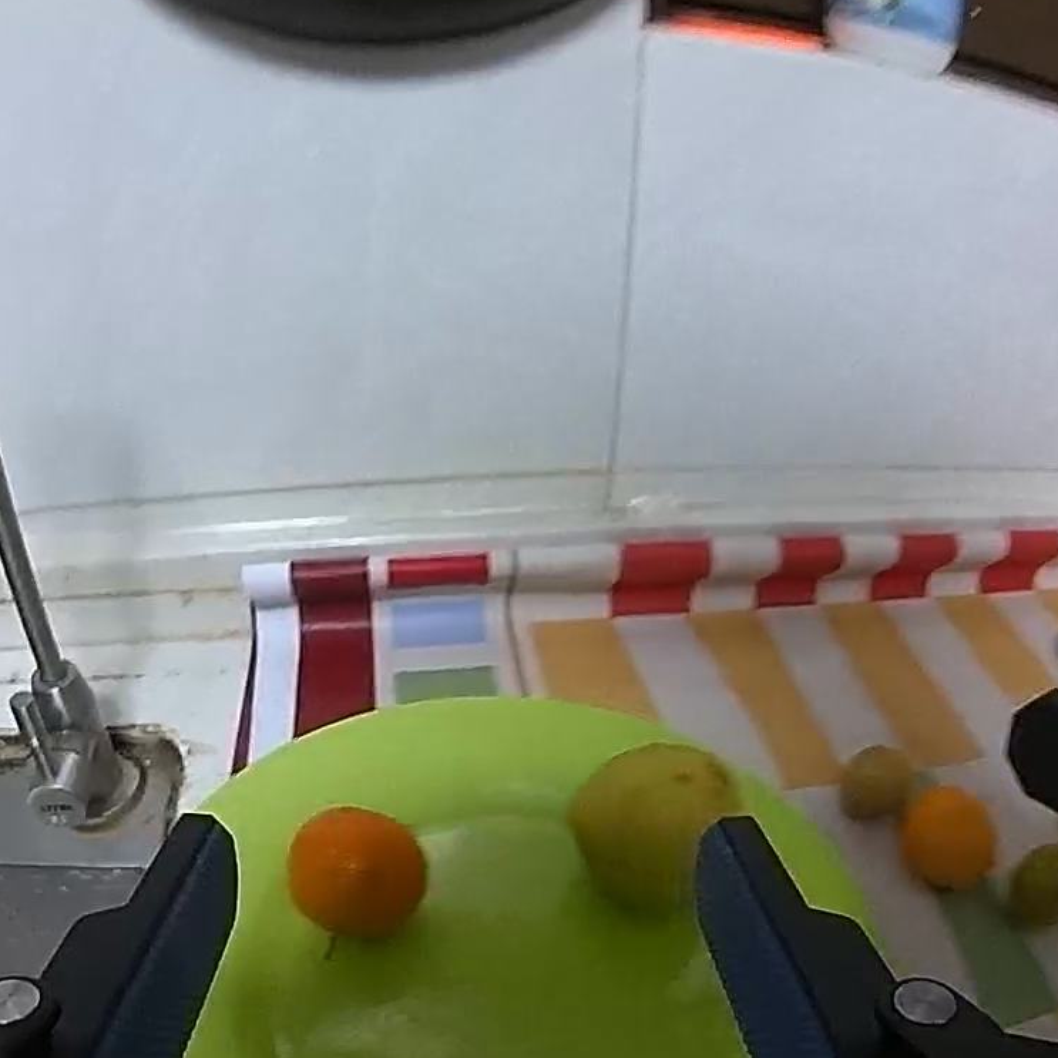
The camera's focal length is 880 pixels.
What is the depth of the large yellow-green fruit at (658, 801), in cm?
25.5
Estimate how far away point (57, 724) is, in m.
0.287
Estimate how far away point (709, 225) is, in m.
0.308
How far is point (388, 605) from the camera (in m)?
0.372
